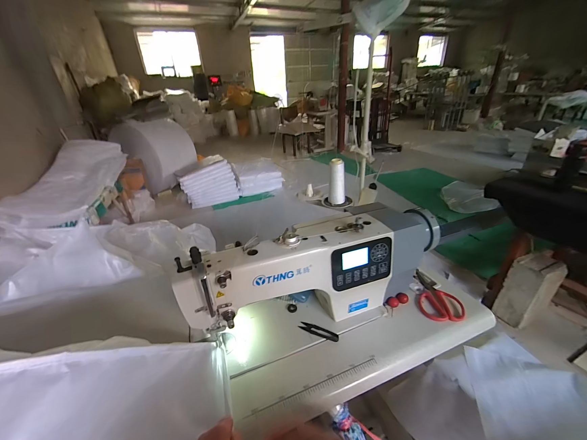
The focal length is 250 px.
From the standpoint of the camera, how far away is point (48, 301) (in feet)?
2.523

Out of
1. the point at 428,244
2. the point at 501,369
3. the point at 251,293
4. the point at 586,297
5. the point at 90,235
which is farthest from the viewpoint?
the point at 586,297

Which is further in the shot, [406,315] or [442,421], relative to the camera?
[442,421]

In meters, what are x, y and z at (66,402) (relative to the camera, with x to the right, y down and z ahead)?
(-0.328, 0.264, 0.361)

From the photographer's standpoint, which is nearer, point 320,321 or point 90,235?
point 320,321

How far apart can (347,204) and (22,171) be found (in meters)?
2.568

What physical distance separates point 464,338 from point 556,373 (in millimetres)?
339

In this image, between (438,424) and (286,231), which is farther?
(438,424)

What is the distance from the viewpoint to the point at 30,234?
4.488ft

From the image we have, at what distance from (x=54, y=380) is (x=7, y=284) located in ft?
1.935

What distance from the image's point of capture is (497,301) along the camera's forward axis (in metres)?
1.450

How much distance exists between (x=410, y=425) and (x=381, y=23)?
1278 mm

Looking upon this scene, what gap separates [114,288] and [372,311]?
0.862 m

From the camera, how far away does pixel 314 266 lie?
1.711 ft

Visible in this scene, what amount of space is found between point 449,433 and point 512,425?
249mm

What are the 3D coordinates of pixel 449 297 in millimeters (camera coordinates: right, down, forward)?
(411, 205, 657)

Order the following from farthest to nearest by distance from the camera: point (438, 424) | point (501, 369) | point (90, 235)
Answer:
point (90, 235), point (438, 424), point (501, 369)

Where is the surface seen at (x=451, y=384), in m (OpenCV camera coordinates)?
(0.452, 0.470, 0.712)

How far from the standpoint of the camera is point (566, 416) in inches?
22.14

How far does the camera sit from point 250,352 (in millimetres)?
616

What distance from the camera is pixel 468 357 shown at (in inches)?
29.09

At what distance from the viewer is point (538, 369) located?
689mm

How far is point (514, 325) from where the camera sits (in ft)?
4.650
